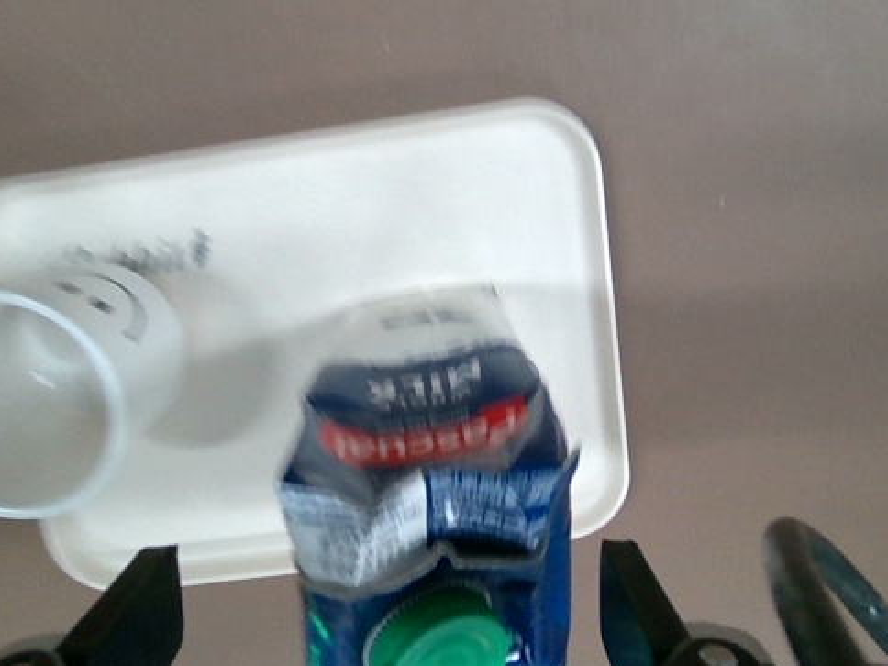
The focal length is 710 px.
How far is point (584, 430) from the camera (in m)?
0.36
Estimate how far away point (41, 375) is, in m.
0.33
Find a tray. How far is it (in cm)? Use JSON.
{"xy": [263, 237], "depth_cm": 33.6}
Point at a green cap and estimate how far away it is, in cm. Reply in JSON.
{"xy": [435, 659], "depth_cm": 16.3}
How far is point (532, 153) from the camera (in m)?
0.33
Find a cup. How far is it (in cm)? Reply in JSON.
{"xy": [11, 393], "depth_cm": 31.1}
